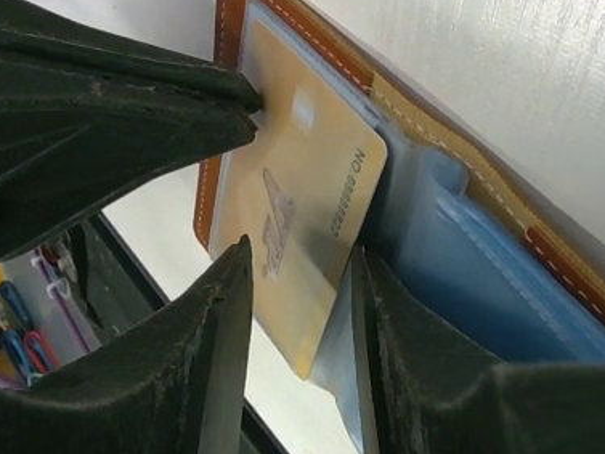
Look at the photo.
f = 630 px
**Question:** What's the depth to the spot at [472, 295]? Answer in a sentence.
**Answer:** I'd estimate 4.4 inches.

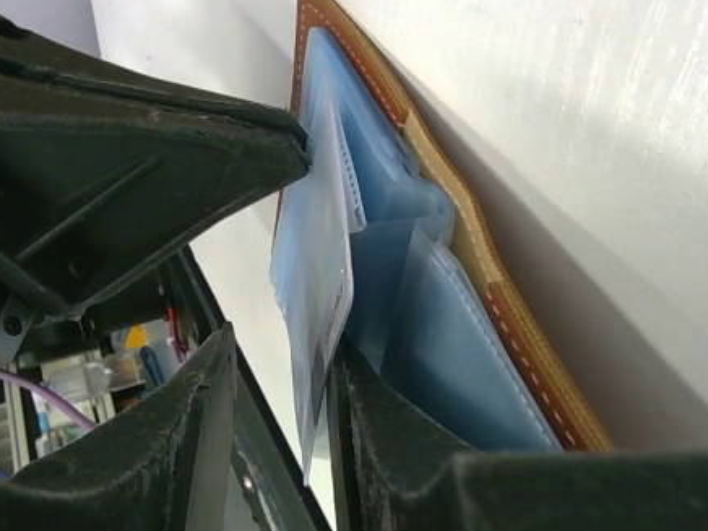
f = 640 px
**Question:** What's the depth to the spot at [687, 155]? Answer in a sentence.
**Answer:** I'd estimate 3.1 inches.

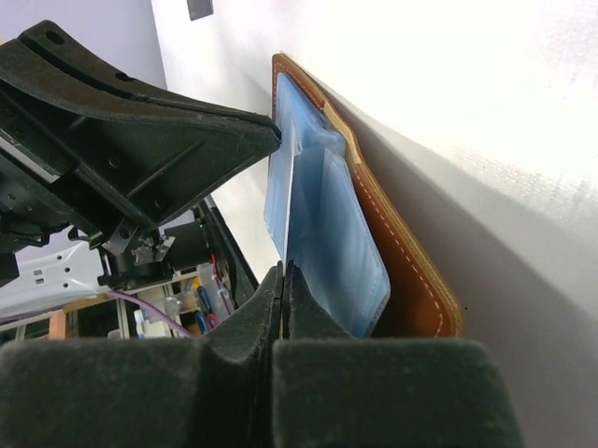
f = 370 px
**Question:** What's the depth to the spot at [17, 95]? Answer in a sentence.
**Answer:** I'd estimate 6.0 inches.

